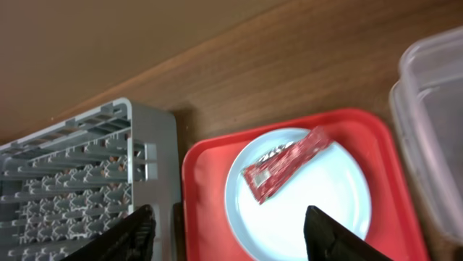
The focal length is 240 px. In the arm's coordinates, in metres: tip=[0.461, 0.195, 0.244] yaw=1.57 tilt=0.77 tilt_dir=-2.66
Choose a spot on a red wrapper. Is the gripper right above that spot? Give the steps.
Red wrapper: at (268, 174)
Where the gripper would land: (305, 195)
Gap right in the image ≈ -0.045 m
Gap up in the image ≈ 0.028 m
Image right, in the arm's axes = (cos(yaw), sin(yaw)) = (cos(1.57), sin(1.57)) = (0.001, 1.000)
Image up, in the arm's axes = (-sin(yaw), cos(yaw)) = (-1.000, 0.001)
Move = gap right × image right + gap up × image up = -0.045 × (0.001, 1.000) + 0.028 × (-1.000, 0.001) = (-0.028, -0.045) m
New position = tip + move = (0.461, 0.195) + (-0.028, -0.045) = (0.433, 0.150) m
Length of the move = √((-0.028)² + (-0.045)²) = 0.053 m
Lined up (within 0.02 m)? 0.053 ≥ 0.02, so no
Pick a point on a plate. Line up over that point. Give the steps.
Plate: at (327, 185)
Where the gripper would land: (305, 195)
Gap right in the image ≈ 0.029 m
Gap up in the image ≈ 0.013 m
Image right, in the arm's axes = (cos(yaw), sin(yaw)) = (cos(1.57), sin(1.57)) = (0.001, 1.000)
Image up, in the arm's axes = (-sin(yaw), cos(yaw)) = (-1.000, 0.001)
Move = gap right × image right + gap up × image up = 0.029 × (0.001, 1.000) + 0.013 × (-1.000, 0.001) = (-0.013, 0.029) m
New position = tip + move = (0.461, 0.195) + (-0.013, 0.029) = (0.448, 0.224) m
Length of the move = √((-0.013)² + 0.029²) = 0.032 m
Lined up before moving (within 0.02 m)? 0.032 ≥ 0.02, so no
